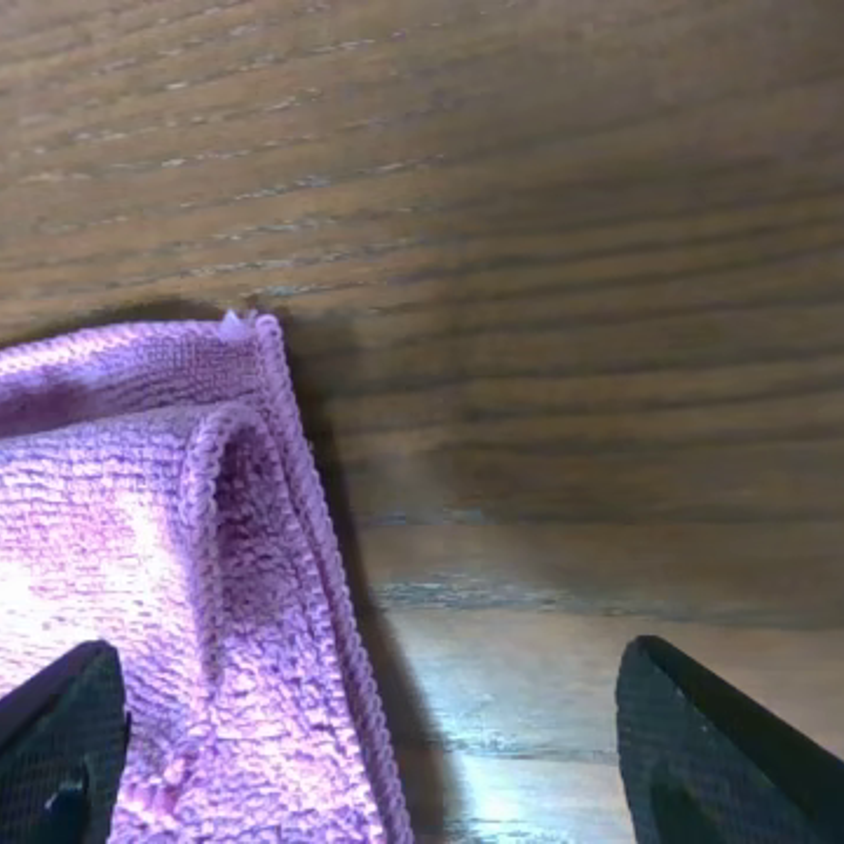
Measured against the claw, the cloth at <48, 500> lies left.
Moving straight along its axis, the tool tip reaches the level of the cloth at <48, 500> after 40 mm.
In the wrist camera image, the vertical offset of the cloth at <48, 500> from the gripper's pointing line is 5 mm up.
